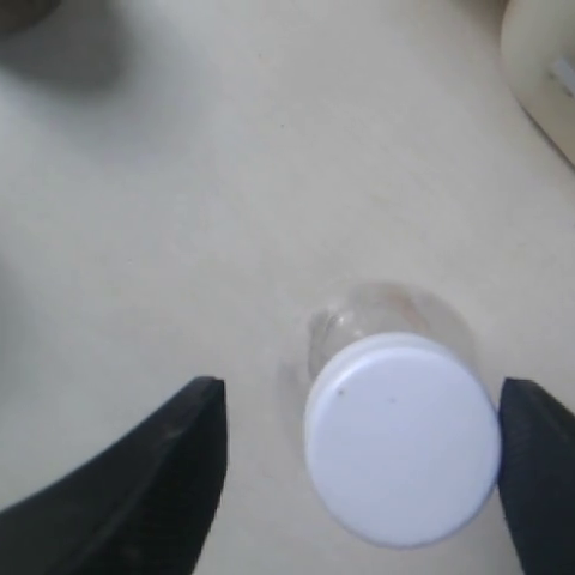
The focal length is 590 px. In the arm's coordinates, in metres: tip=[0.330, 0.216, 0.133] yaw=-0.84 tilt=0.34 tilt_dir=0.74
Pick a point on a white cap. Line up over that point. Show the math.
White cap: at (403, 453)
Spot straight below the gripper: (365, 419)
Error right in the picture ≈ 0.007 m
Error up in the picture ≈ -0.005 m
Picture right, in the arm's axes = (cos(yaw), sin(yaw)) = (cos(-0.84), sin(-0.84)) = (0.667, -0.745)
Picture up, in the arm's axes = (-sin(yaw), cos(yaw)) = (0.745, 0.667)
Move = error right × picture right + error up × picture up = 0.007 × (0.667, -0.745) + (-0.005) × (0.745, 0.667) = (0.001, -0.009) m
Target = tip + move = (0.330, 0.216) + (0.001, -0.009) = (0.331, 0.207) m
Length of the move = √(0.001² + (-0.009)²) = 0.009 m
Lined up before the move (within 0.02 m)? 0.009 < 0.02, so yes
